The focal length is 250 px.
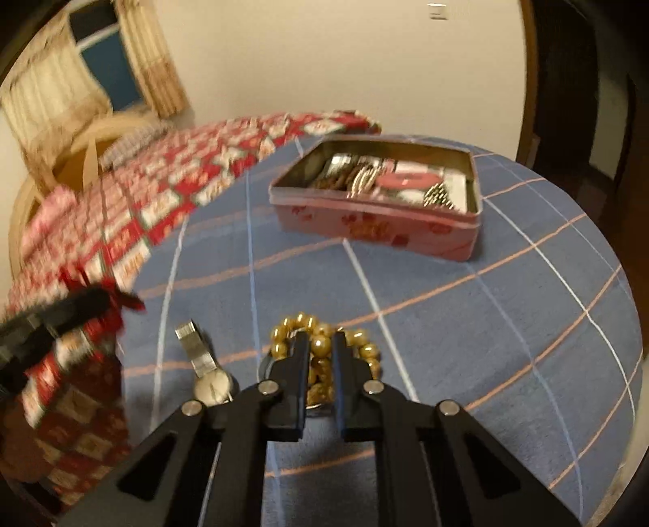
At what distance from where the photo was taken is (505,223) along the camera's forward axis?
20.6 centimetres

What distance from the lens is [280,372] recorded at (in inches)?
3.51

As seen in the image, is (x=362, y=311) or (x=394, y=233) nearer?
(x=362, y=311)

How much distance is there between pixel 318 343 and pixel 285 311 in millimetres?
77

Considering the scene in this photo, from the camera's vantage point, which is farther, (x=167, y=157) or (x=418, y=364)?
(x=167, y=157)

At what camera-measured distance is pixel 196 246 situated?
26.1 centimetres

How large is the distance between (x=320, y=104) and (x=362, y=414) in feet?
5.960

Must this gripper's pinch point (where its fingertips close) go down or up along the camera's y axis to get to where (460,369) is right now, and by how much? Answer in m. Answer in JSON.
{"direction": "down", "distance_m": 0.024}

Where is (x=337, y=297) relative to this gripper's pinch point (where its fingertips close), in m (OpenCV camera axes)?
(0.014, -0.020, 0.063)

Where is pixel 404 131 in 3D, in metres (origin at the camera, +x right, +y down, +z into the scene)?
(0.524, -0.870, 1.240)

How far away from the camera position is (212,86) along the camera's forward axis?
165.6 centimetres

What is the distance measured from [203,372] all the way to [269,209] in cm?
19.9

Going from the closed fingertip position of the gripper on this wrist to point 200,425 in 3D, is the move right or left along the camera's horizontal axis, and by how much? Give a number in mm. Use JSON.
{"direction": "left", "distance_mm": 35}

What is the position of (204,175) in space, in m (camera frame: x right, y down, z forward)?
(-0.215, -0.194, 0.413)

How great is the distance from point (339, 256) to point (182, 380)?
0.551 ft

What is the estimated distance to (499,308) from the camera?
152 mm

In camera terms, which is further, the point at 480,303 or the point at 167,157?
the point at 167,157

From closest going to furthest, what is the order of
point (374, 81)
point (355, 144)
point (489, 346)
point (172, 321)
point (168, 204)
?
point (489, 346)
point (172, 321)
point (355, 144)
point (168, 204)
point (374, 81)

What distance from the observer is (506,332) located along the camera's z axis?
0.139 metres

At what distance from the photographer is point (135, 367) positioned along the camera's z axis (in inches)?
6.61

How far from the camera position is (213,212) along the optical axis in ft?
0.991

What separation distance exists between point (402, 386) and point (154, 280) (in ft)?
0.863

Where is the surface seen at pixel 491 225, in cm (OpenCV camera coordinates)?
(18.1, -5.3, 20.8)

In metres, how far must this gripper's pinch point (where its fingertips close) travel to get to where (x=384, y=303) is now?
0.072

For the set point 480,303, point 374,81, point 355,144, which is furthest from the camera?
point 374,81

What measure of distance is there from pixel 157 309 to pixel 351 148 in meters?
0.308

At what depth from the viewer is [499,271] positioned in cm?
17.3
